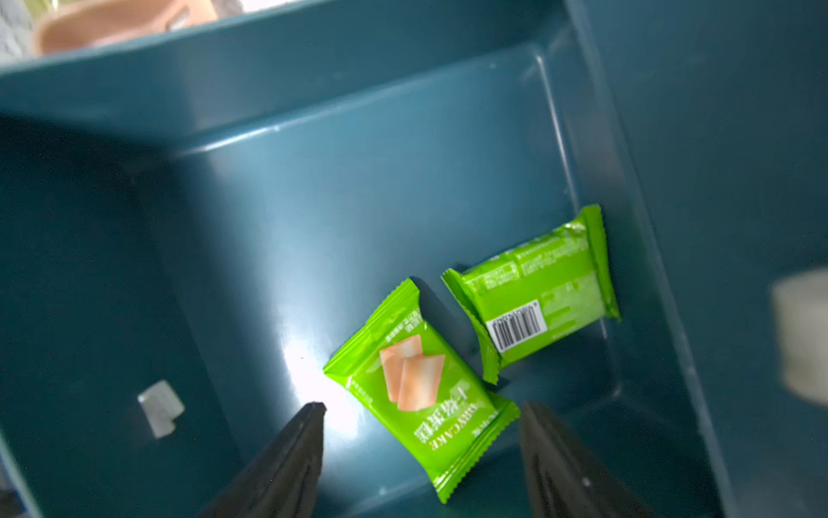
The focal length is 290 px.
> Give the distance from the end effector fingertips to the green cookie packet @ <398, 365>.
Around 0.040 m, I'd say.
